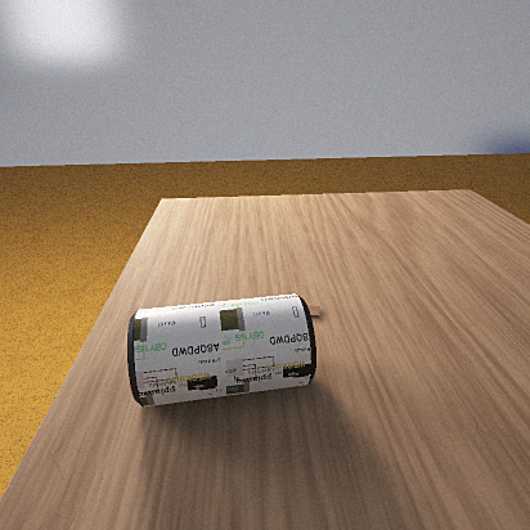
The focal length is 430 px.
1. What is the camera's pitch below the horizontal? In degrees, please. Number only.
26
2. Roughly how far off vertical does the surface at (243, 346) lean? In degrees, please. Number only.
35
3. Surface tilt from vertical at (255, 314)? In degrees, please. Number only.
74
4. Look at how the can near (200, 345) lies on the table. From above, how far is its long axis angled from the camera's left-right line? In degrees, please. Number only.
9
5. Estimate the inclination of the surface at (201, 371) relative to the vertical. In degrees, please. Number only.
14
